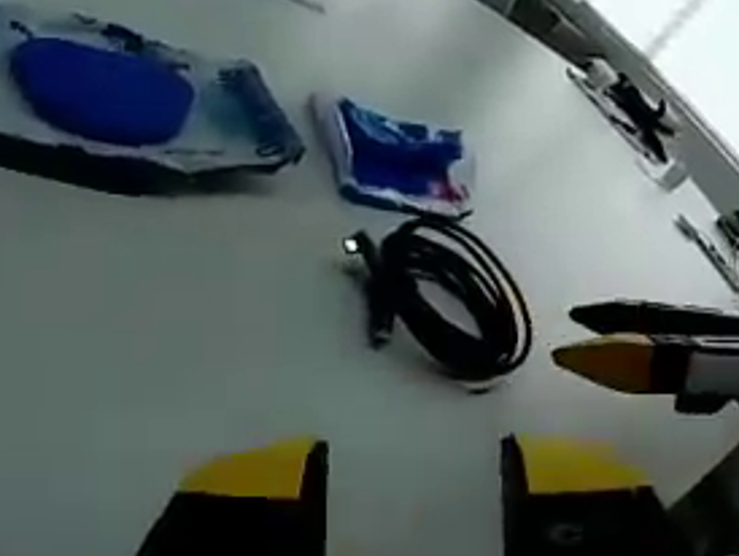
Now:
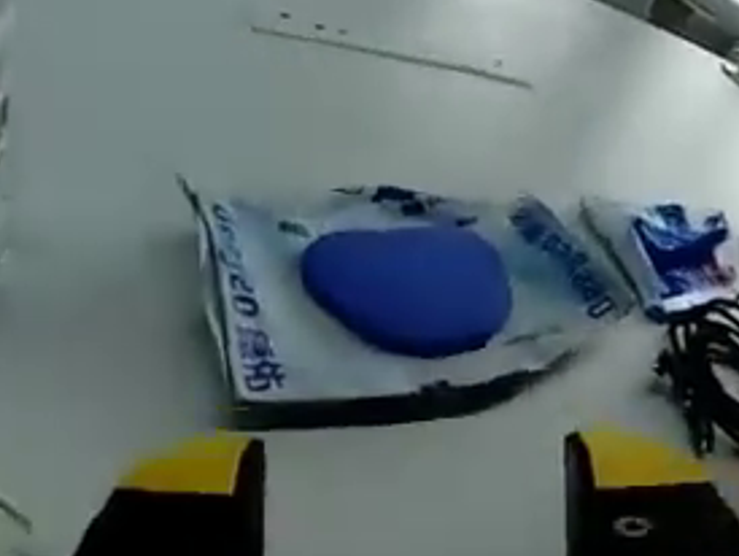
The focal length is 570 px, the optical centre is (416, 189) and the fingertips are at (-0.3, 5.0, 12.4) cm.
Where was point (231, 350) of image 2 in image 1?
out of view
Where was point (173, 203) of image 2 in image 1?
out of view
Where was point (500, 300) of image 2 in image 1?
[173, 121]
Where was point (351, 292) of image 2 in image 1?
[44, 78]
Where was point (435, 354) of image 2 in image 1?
[91, 137]
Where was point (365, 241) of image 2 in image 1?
[76, 51]
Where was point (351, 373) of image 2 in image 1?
[12, 121]
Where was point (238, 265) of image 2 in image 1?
out of view
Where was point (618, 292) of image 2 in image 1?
[296, 146]
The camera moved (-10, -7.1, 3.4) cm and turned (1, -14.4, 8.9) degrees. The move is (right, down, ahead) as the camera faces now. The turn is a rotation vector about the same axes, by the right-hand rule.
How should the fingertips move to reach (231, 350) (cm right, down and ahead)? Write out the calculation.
In image 1: out of view, so can't triangulate
Depth ≈ 18.8 cm
Right of the camera ≈ -6.5 cm
Down from the camera ≈ 5.7 cm
From the fingertips = (right, down, depth) − fingertips = (-6.5, 5.7, 18.8) − (-0.3, 5.0, 12.4) = (-6.2, 0.7, 6.4) cm
Between the fingers? no
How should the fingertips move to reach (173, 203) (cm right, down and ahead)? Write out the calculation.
In image 1: out of view, so can't triangulate
Depth ≈ 25.7 cm
Right of the camera ≈ -11.7 cm
Down from the camera ≈ 0.7 cm
From the fingertips = (right, down, depth) − fingertips = (-11.7, 0.7, 25.7) − (-0.3, 5.0, 12.4) = (-11.4, -4.3, 13.3) cm
Between the fingers? no
